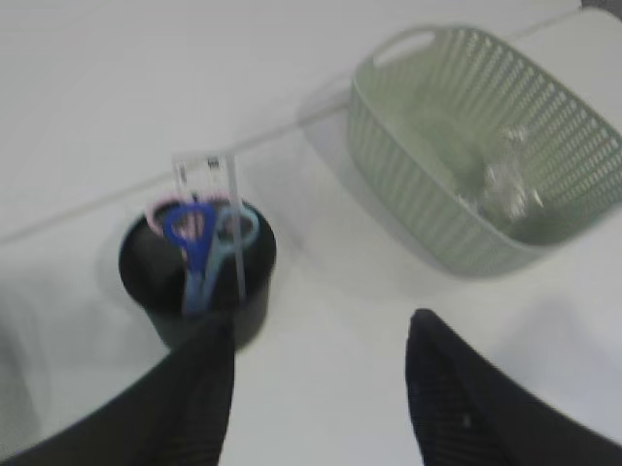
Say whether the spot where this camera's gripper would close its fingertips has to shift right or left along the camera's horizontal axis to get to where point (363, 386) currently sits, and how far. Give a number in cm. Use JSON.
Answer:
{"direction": "right", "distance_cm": 3.4}

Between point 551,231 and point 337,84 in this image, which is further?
point 337,84

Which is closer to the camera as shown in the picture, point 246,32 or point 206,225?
point 206,225

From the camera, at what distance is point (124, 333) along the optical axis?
335mm

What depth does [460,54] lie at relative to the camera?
42.5cm

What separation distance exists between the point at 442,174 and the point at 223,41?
26.4 cm

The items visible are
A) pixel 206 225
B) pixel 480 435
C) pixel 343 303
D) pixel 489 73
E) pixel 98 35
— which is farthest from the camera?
pixel 98 35

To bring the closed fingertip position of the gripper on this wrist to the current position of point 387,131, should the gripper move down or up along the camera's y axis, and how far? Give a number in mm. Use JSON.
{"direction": "up", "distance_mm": 92}

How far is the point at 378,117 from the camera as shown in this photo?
34.1cm

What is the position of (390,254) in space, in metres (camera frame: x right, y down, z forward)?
(0.064, 0.031, 0.390)

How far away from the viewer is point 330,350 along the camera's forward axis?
34.4cm

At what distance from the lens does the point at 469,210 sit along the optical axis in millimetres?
309

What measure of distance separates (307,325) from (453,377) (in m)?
0.27

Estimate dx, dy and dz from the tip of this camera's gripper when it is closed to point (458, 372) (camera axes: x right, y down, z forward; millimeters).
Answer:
(24, -3, -33)

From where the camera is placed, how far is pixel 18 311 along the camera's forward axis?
33.5 centimetres

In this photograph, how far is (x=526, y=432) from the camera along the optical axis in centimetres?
6.9

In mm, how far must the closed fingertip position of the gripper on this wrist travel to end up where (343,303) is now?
247

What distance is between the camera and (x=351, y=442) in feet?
1.04

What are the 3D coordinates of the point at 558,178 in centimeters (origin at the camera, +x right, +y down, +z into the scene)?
(20.5, -3.2, 40.0)

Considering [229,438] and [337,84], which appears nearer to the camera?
[229,438]

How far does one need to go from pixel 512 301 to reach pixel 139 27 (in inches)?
17.46

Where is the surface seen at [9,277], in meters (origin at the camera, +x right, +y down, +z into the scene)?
(-0.217, 0.043, 0.346)

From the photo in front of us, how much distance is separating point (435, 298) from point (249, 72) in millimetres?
284

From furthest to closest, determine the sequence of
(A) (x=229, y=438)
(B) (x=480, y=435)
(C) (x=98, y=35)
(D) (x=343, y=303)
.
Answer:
(C) (x=98, y=35), (D) (x=343, y=303), (A) (x=229, y=438), (B) (x=480, y=435)

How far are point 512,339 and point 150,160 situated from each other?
326 millimetres

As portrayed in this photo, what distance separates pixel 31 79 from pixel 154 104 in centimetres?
11.6

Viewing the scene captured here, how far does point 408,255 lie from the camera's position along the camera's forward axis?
0.39 metres
